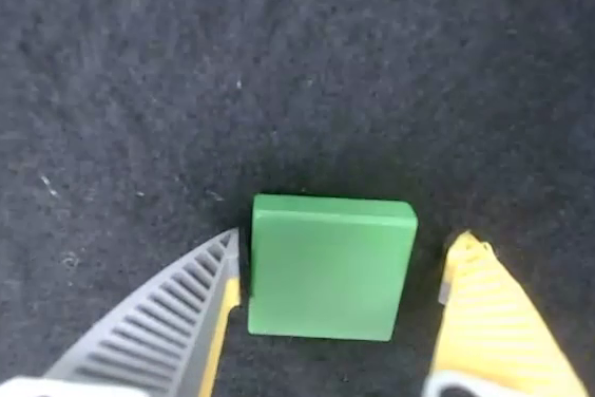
Checking: how far is the green square from my camera right now? Measure in inches.
Answer:
4
width check, the green square vs 2.6in: is it wider
Answer:
No
